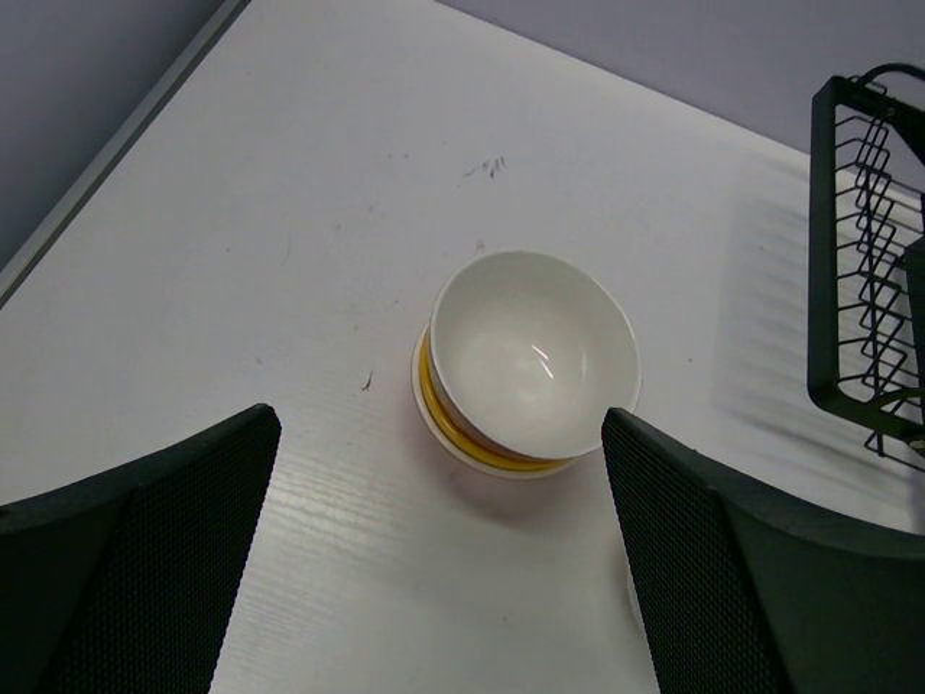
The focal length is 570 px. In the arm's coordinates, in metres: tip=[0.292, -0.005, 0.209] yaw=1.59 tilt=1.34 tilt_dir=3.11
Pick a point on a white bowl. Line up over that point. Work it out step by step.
White bowl: pixel (535, 353)
Where the gripper would land: (373, 531)
Offset right in the image ~ 0.083 m
Offset up in the image ~ 0.096 m
Image right, in the arm's axes = (cos(yaw), sin(yaw)) = (cos(1.59), sin(1.59)) = (-0.019, 1.000)
Image up, in the arm's axes = (-sin(yaw), cos(yaw)) = (-1.000, -0.019)
Move = offset right * image right + offset up * image up = 0.083 * (-0.019, 1.000) + 0.096 * (-1.000, -0.019) = (-0.098, 0.081) m
New position = tip + move = (0.292, -0.005) + (-0.098, 0.081) = (0.194, 0.076) m
Distance to move = sqrt((-0.098)**2 + 0.081**2) = 0.127 m
Lined up to begin with (within 0.02 m)? 0.127 >= 0.02, so no
